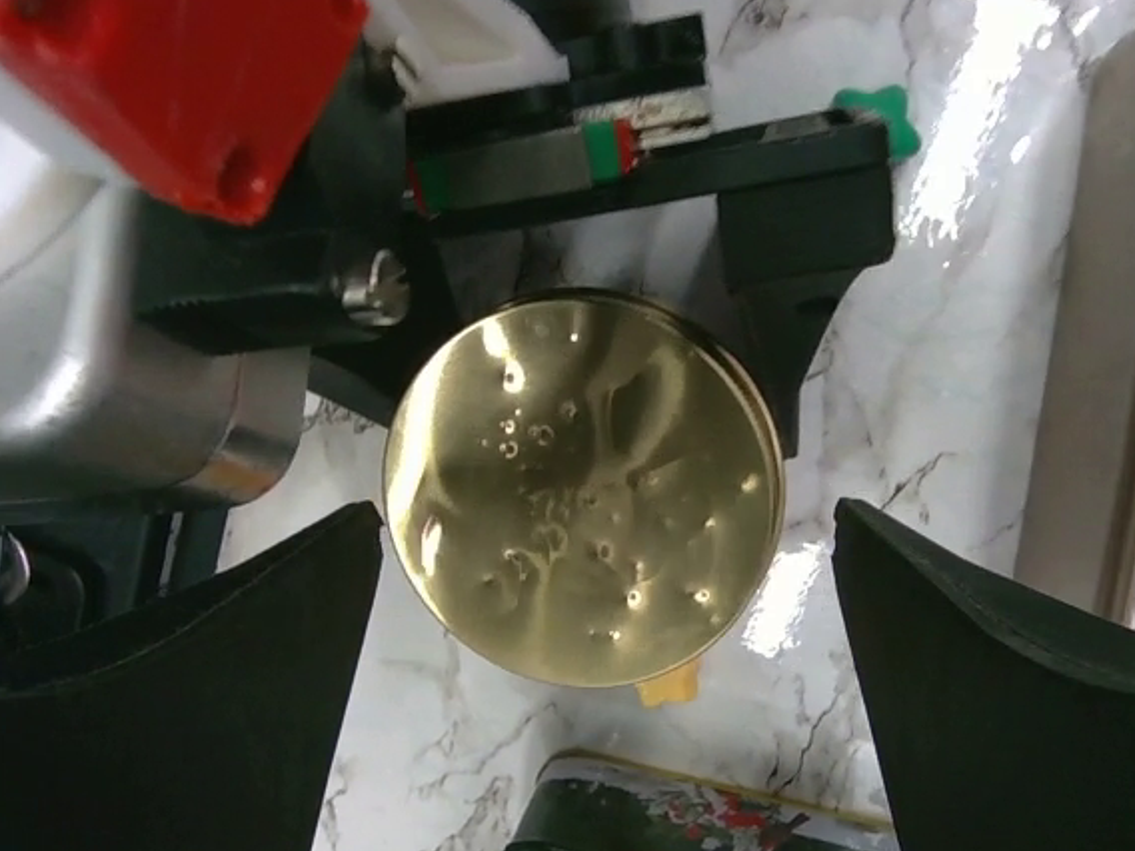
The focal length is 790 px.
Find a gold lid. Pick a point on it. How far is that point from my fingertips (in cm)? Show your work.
Where the fingertips would meet: pixel (602, 521), depth ≈ 14.9 cm
Gold lid: pixel (586, 472), depth ≈ 15.9 cm
Ahead = object depth − fingertip depth = 15.9 − 14.9 = 1.0 cm
Right of the fingertips ≈ -0.4 cm
Down from the fingertips ≈ -0.9 cm
Distance = √(ahead² + right² + down²) = √(1.0² + (-0.4)² + (-0.9)²) = 1.4 cm
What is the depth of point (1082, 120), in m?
0.189
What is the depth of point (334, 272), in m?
0.053
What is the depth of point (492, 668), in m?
0.245
